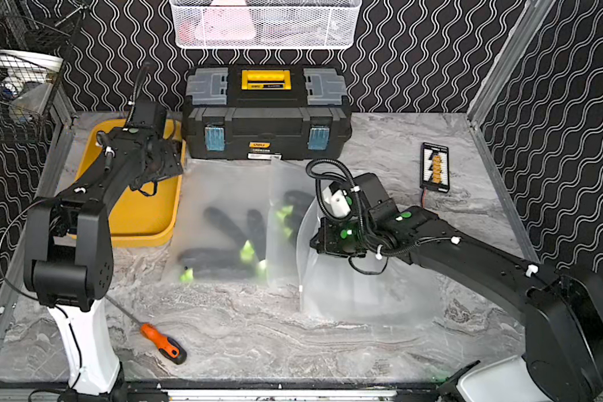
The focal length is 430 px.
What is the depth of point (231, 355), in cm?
82.7
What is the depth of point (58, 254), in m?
0.536
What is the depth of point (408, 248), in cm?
61.1
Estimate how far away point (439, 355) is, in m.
0.829
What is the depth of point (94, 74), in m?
1.171
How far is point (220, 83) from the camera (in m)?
1.051
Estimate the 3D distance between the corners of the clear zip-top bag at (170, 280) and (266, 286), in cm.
20.3
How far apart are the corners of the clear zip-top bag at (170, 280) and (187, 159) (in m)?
0.319
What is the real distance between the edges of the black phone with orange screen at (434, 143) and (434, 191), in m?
0.138
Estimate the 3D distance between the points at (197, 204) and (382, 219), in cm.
48.0
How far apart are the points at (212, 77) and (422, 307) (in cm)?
70.1
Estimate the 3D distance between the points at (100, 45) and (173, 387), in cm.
81.5
